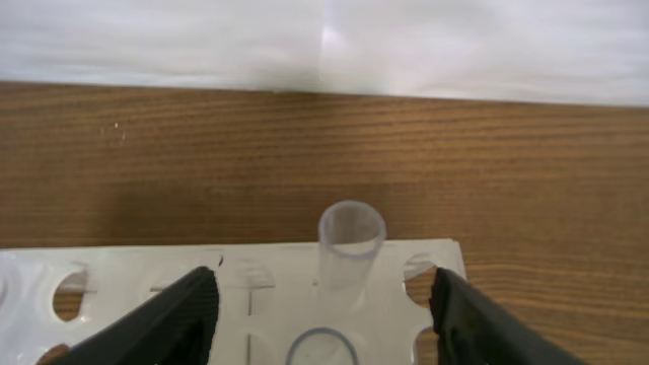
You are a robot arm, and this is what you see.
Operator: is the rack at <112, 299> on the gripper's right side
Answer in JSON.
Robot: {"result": false}
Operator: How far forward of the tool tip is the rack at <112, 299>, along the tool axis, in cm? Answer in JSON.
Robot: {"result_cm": 6.3}
